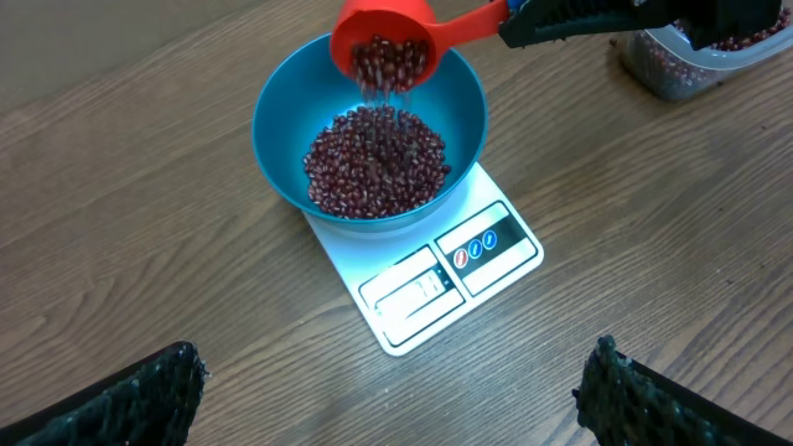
**need to line up on the light blue bowl at column 279, row 104, how much each way
Measure in inches. Answer in JSON. Use signs: + is left and down.**
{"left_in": 4, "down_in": -1}

**In image space from the wrist cam, does the gripper go up or down toward the red scoop at column 385, row 43? Answer in JSON.**
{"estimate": "up"}

**The red scoop at column 385, row 43: how far in front of the fingers, along the direction the hand points? Measure in inches. Answer in JSON.**
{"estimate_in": 7}

**The white scale at column 434, row 279 within 5in of the fingers' ends? Answer in JSON.**
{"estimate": false}

**Given the gripper's current pointing direction, how far ahead of the fingertips is the light blue bowl at column 279, row 104? Measure in inches. Answer in JSON.**
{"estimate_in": 10}

